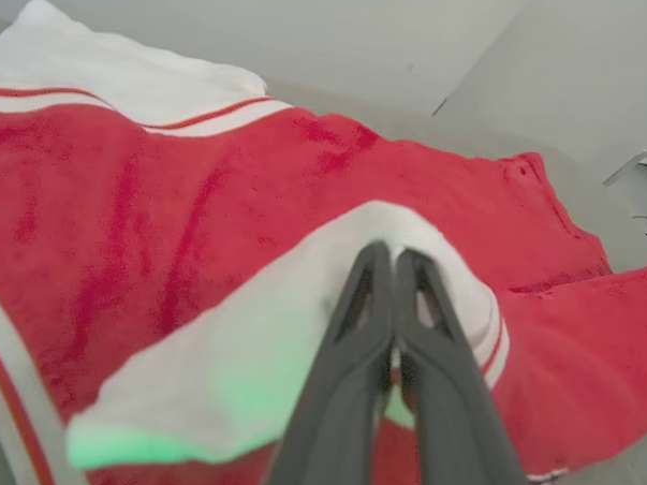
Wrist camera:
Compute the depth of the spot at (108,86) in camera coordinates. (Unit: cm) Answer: I'd say 27.8 centimeters.
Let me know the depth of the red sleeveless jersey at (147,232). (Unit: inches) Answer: I'd estimate 9.3 inches.
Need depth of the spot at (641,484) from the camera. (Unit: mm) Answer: I'd estimate 284 millimeters.
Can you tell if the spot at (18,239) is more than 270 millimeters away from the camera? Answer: No
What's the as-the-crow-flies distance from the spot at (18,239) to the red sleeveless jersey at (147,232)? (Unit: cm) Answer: 4.6 centimeters
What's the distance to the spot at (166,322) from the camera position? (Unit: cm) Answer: Close to 21.8 centimeters.
